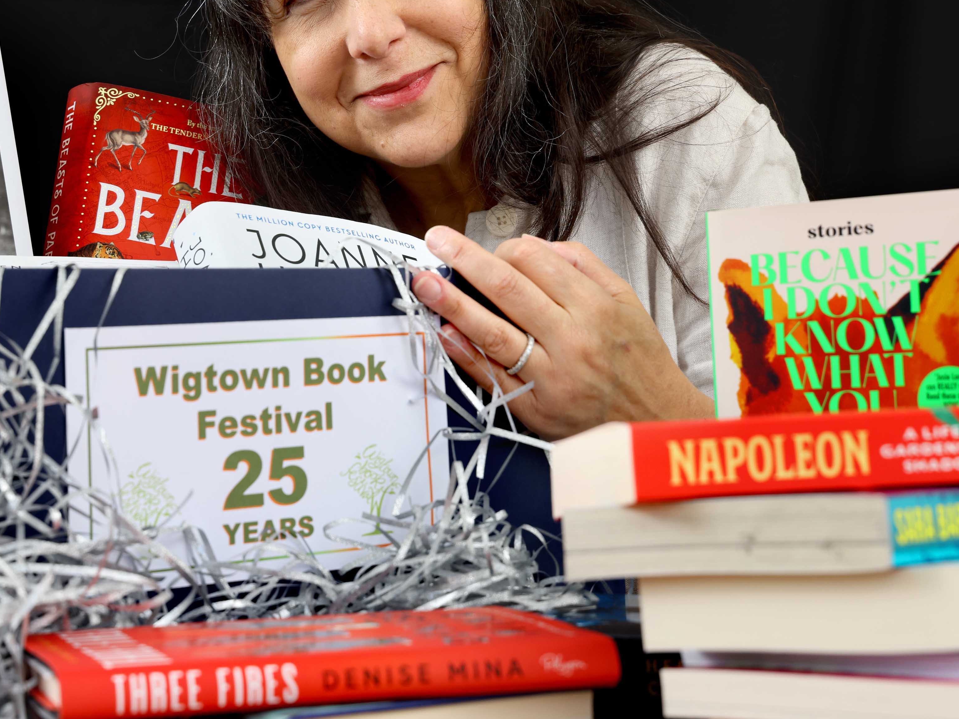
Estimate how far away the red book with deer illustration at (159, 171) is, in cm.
135.8
